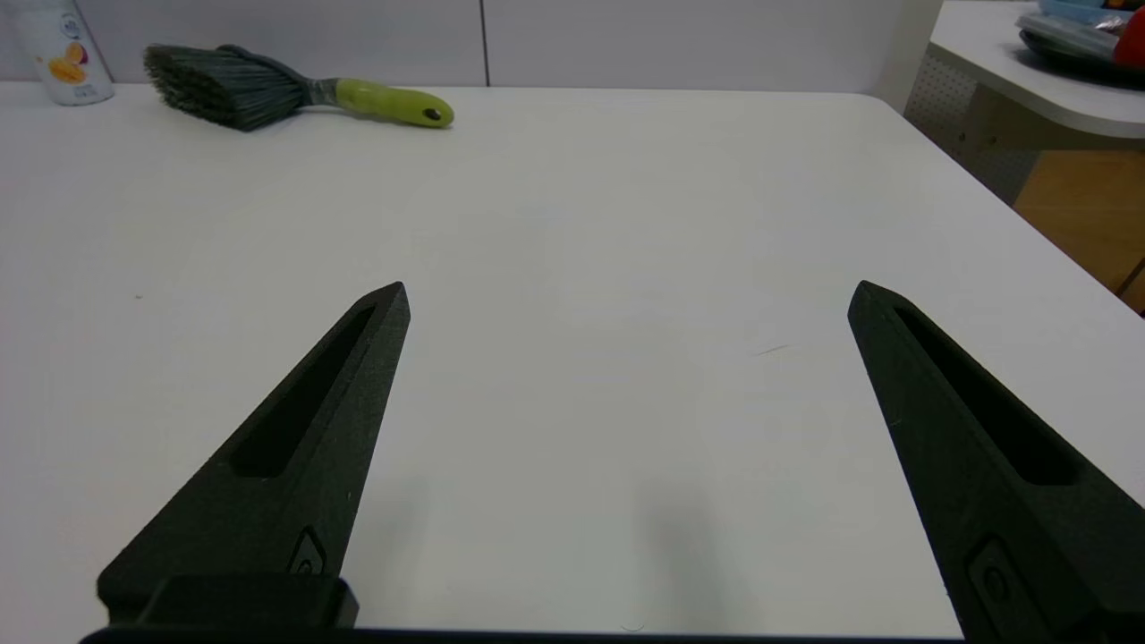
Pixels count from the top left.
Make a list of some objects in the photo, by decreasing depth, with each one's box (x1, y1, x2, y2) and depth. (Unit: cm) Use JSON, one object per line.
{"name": "black plate", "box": [1020, 30, 1145, 89], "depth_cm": 63.5}
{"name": "white plastic bottle", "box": [0, 0, 114, 106], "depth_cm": 53.0}
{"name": "green handled brush", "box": [144, 45, 454, 131], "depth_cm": 48.8}

